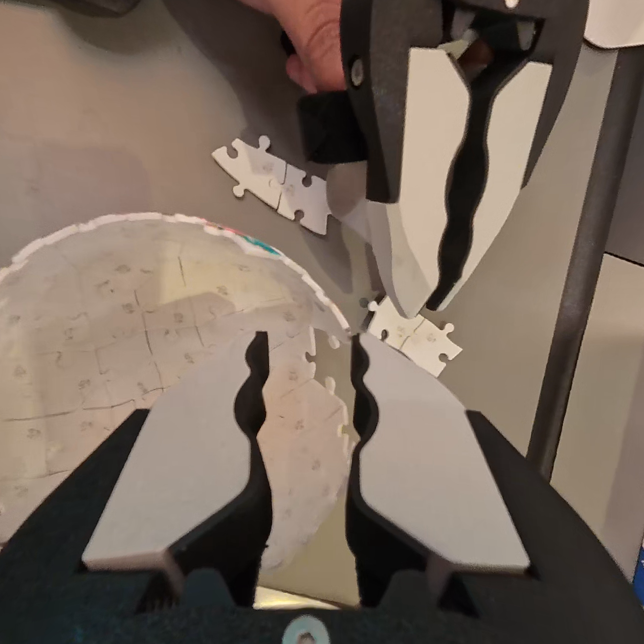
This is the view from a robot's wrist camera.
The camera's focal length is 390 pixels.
Q1. What's nearer the camera in this picture, pixel (504, 146) or pixel (625, 337)?
[A] pixel (504, 146)
[B] pixel (625, 337)
A1. [A] pixel (504, 146)

Q2. What is the distance between the camera and pixel (576, 436)?
[A] 7.5cm
[B] 26.0cm
[C] 11.4cm
[D] 17.2cm
A2. [B] 26.0cm

Q3. How much is the distance from pixel (547, 338) to pixel (504, 146)?
[A] 15.0cm
[B] 10.1cm
A3. [A] 15.0cm

